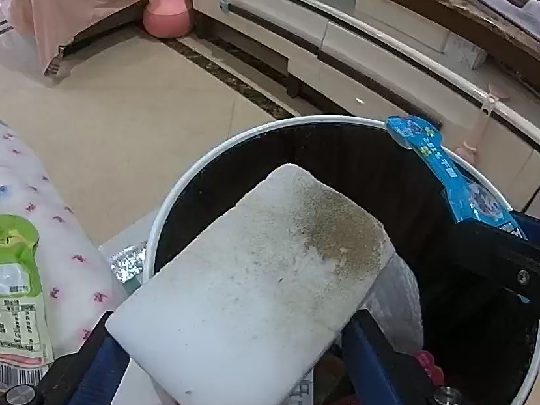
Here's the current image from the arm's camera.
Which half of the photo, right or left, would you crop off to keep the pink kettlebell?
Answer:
right
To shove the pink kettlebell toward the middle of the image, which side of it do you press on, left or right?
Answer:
left
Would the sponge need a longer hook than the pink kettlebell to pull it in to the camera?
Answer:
no
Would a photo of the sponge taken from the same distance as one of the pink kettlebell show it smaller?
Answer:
yes
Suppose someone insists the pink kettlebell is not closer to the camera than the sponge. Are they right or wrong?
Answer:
right
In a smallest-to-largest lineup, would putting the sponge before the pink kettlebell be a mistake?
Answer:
no
